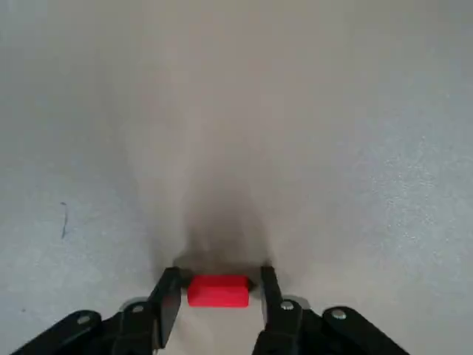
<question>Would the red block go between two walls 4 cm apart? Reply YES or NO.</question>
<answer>YES</answer>
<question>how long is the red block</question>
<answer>About 3.1 cm</answer>
